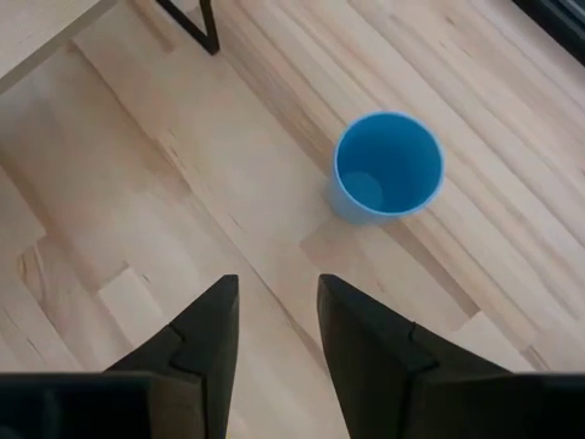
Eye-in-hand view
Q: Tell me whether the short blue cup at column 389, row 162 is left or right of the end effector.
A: Right.
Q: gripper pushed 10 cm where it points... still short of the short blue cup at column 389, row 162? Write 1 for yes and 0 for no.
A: 1
